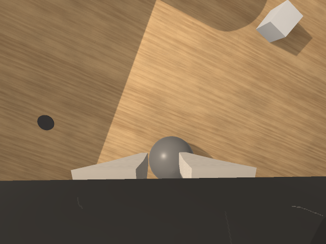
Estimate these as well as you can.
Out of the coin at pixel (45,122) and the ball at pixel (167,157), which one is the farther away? The coin, I'd say.
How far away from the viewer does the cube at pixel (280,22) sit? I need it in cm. The cube at pixel (280,22) sits about 18.2 centimeters away.
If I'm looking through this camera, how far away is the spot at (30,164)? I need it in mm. That's 256 millimeters.
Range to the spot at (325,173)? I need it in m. 0.274 meters or so.
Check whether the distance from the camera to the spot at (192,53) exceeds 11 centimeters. yep
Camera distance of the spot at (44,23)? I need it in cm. Depth: 20.1 centimeters.
